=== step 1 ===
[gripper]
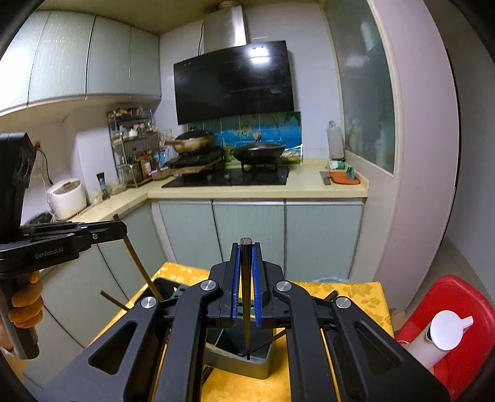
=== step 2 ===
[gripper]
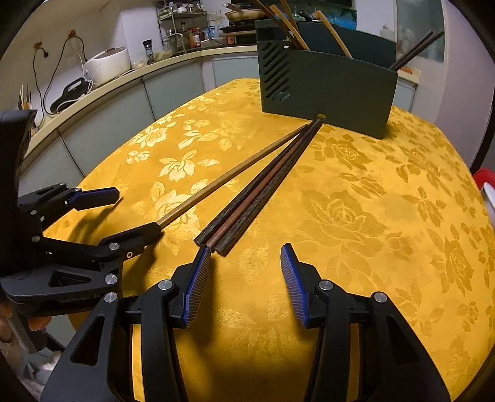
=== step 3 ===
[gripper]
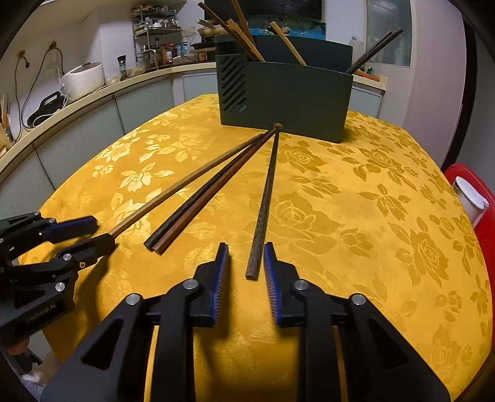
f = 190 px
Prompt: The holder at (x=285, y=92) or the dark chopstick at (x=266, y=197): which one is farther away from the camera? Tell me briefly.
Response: The holder, by depth.

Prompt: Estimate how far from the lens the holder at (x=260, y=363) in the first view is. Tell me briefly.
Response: Maybe 18.5 centimeters.

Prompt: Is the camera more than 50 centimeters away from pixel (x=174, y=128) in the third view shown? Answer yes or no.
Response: No.

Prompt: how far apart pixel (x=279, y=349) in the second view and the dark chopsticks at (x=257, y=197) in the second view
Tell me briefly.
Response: 11.9 centimeters or so.

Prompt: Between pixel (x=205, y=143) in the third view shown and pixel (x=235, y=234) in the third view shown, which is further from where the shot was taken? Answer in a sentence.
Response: Pixel (x=205, y=143) in the third view shown is farther.

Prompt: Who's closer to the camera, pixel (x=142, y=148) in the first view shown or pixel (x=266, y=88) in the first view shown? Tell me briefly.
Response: Pixel (x=266, y=88) in the first view shown, I think.

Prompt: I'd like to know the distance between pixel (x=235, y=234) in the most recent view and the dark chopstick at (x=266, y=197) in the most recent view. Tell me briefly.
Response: About 4.8 centimeters, straight-line.

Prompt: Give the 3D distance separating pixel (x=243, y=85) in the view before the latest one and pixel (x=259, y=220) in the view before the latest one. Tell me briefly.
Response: Roughly 45.2 centimeters in a straight line.

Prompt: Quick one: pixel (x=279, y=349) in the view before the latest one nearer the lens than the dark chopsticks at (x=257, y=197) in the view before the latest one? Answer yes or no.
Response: Yes.

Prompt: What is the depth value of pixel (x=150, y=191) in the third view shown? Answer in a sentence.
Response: It's 18.5 centimeters away.

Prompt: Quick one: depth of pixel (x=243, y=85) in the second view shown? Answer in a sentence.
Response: It's roughly 45.1 centimeters from the lens.

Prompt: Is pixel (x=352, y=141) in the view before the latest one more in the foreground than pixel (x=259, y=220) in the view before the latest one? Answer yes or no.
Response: No.

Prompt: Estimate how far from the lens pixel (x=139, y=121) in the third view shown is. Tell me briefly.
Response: Looks like 81.6 centimeters.

